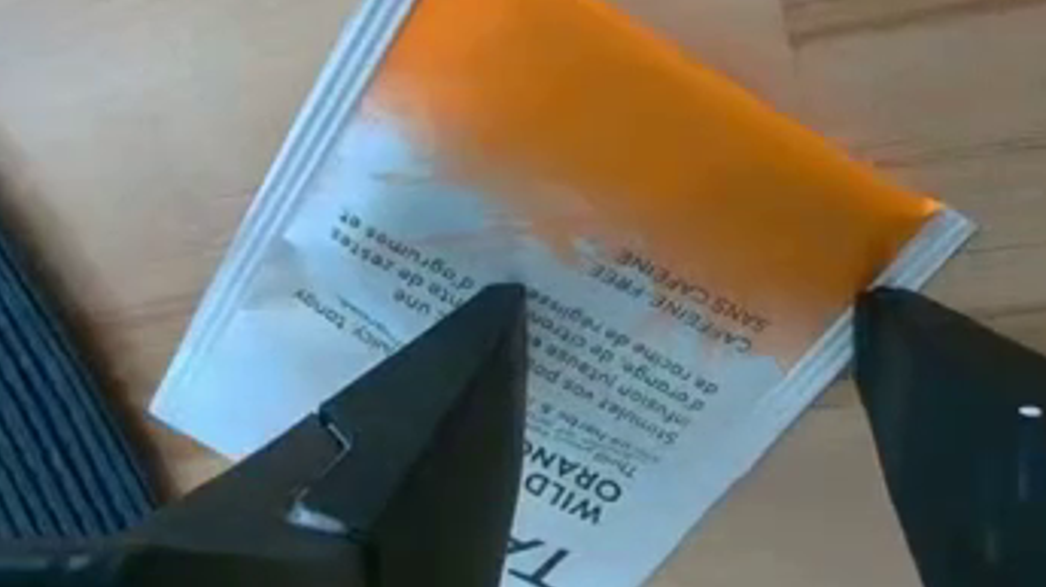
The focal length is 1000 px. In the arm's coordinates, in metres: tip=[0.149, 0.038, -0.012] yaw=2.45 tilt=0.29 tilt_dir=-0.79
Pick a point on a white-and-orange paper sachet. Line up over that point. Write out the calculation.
White-and-orange paper sachet: at (567, 284)
Spot straight below the gripper: (720, 337)
Offset right in the picture ~ -0.017 m
Offset up in the picture ~ 0.004 m
Picture right, in the arm's axes = (cos(yaw), sin(yaw)) = (cos(2.45), sin(2.45)) = (-0.770, 0.638)
Picture up, in the arm's axes = (-sin(yaw), cos(yaw)) = (-0.638, -0.770)
Move = offset right * picture right + offset up * picture up = -0.017 * (-0.770, 0.638) + 0.004 * (-0.638, -0.770) = (0.011, -0.014) m
Goal = tip + move = (0.149, 0.038) + (0.011, -0.014) = (0.160, 0.024) m
Distance to move = sqrt(0.011**2 + (-0.014)**2) = 0.018 m
Lined up already (within 0.02 m)? 0.018 < 0.02, so yes
